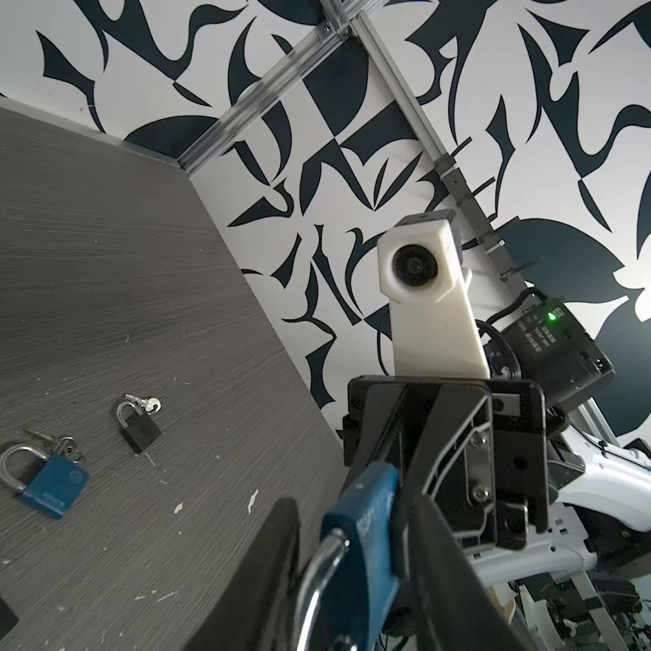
So the gripper opens to 100 millimeters. Is the blue padlock @ (x=57, y=484) too wide for it? Yes or no?
No.

Given the location of the dark padlock @ (x=140, y=430), what camera-frame translation (left/right, up/down, forward/back) would bring the blue padlock @ (x=57, y=484) to it? (in mm) No need to be exact.
16 millimeters right; 14 millimeters up; 89 millimeters forward.

